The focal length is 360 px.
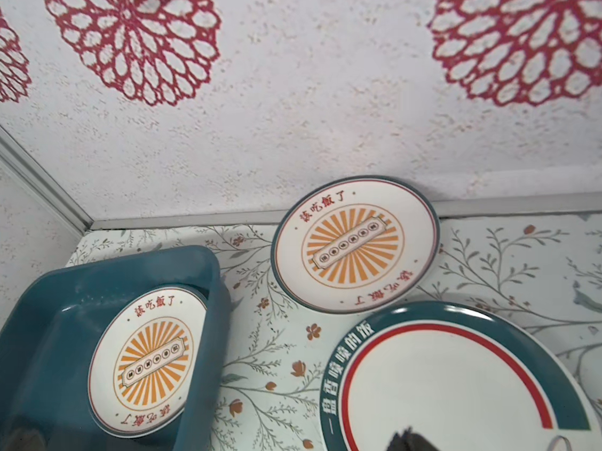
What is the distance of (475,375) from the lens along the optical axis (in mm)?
316

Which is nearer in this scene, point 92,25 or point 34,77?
point 92,25

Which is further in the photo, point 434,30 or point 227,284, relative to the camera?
point 227,284

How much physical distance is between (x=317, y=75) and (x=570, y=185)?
269mm

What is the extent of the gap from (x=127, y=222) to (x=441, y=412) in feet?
1.890

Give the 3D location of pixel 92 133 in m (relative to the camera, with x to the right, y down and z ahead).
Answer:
(-0.319, -0.134, 0.502)

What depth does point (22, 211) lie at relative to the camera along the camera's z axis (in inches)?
23.13

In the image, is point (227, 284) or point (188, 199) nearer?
point (227, 284)

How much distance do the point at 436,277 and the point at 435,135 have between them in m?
0.139

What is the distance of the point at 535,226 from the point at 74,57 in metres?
0.534

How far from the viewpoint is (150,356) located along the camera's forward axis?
40.1 cm

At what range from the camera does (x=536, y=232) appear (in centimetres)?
38.7

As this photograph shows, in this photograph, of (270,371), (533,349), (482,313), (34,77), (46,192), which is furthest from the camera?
(46,192)

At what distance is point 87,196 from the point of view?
0.637 metres

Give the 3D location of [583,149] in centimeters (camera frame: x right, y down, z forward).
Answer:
(25.2, -6.4, 40.2)

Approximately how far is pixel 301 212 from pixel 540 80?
0.813 feet

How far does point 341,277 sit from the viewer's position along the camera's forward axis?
0.408 meters

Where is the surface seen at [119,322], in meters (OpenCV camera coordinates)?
(-0.244, 0.121, 0.434)

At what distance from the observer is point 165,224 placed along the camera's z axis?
59.5 centimetres

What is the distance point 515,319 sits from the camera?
1.124ft

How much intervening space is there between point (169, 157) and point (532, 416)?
1.561 ft

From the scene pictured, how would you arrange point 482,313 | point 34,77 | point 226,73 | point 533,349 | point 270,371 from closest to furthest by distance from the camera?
point 533,349 < point 482,313 < point 270,371 < point 226,73 < point 34,77

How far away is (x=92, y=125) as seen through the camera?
1.615 ft
